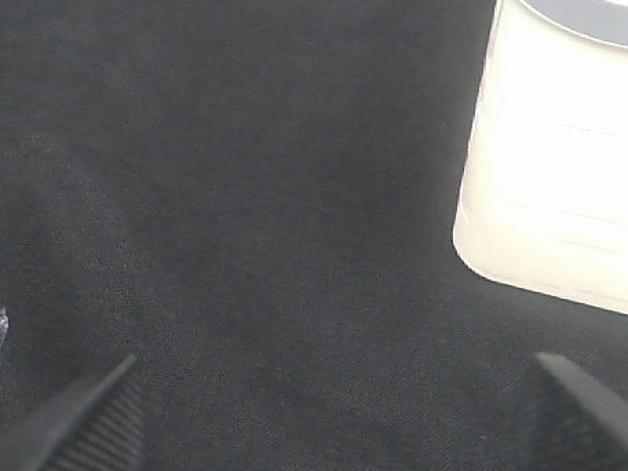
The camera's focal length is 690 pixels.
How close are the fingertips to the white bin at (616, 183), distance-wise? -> 0.253 metres.
